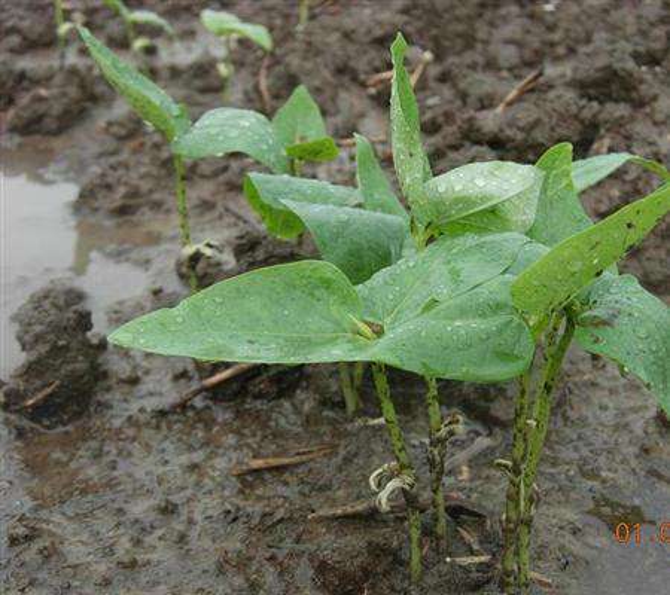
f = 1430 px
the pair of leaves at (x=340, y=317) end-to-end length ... 12 centimeters.
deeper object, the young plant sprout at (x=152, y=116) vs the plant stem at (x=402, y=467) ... The young plant sprout.
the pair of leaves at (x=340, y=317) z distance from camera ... 43 centimeters.
